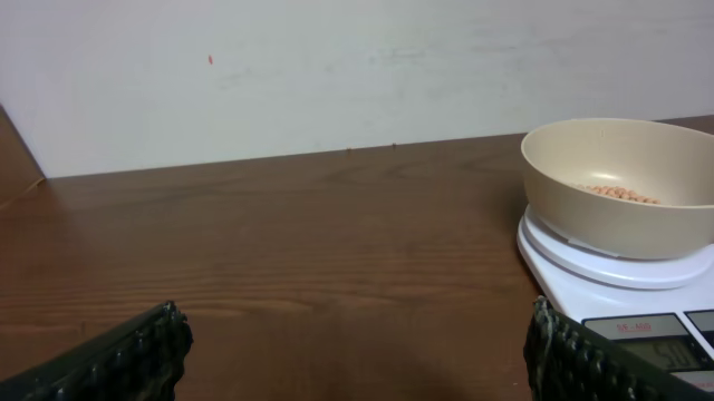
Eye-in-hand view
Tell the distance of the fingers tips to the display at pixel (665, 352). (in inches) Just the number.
9.9
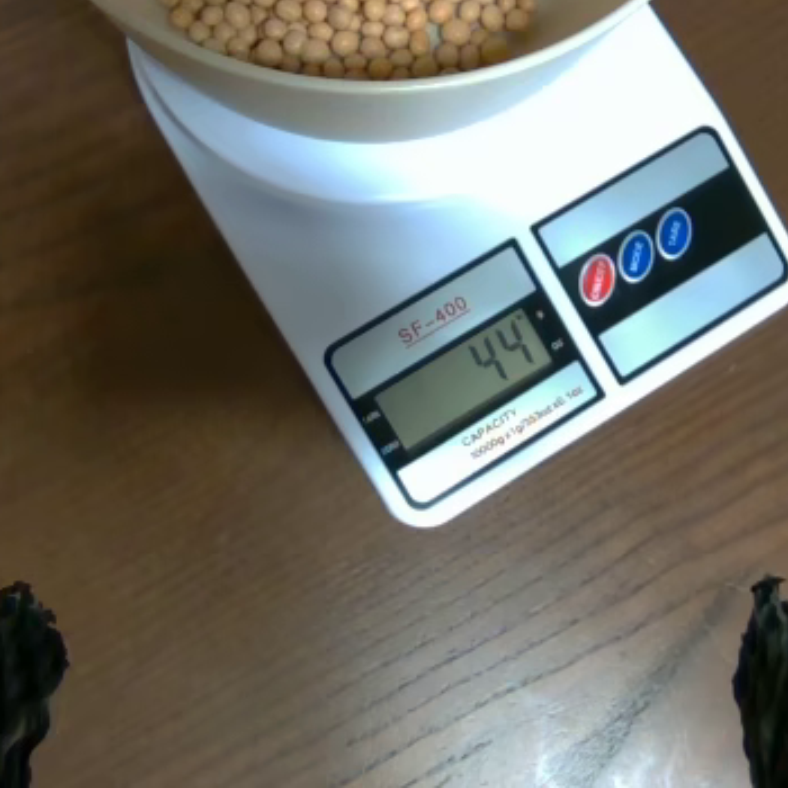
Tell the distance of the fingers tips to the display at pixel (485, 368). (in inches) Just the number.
5.1
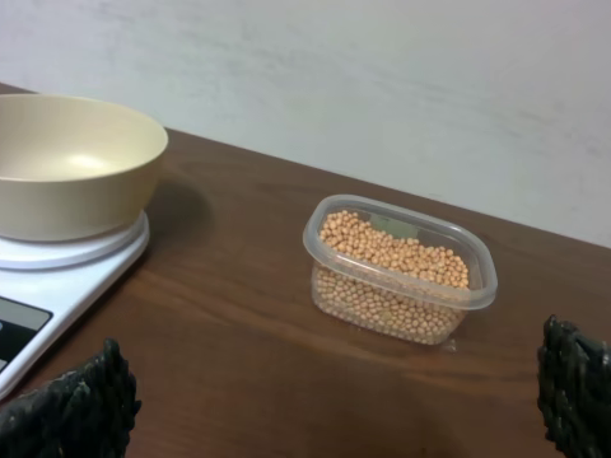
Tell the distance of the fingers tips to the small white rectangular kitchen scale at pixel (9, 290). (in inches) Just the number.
11.0
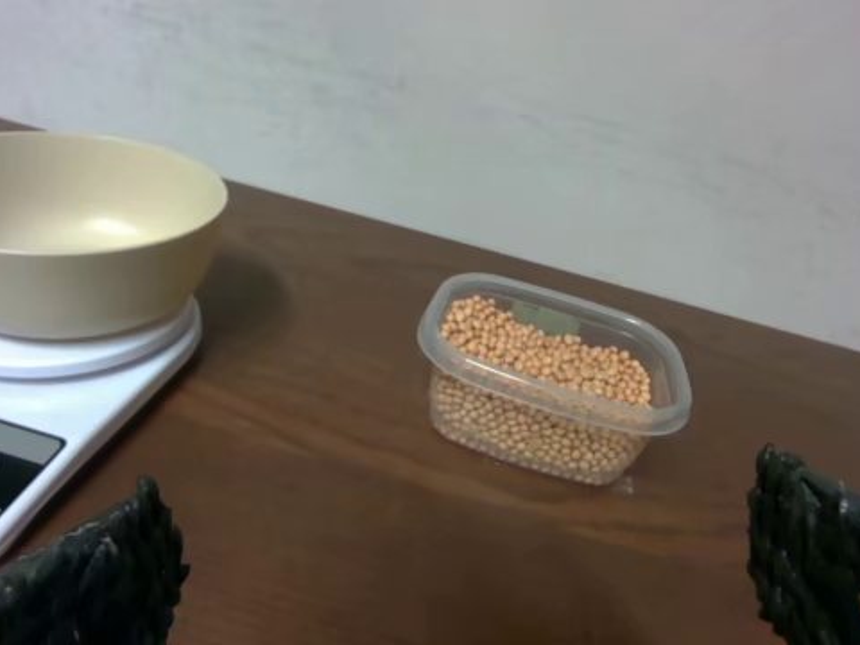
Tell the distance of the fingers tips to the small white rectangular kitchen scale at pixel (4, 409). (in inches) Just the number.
11.0
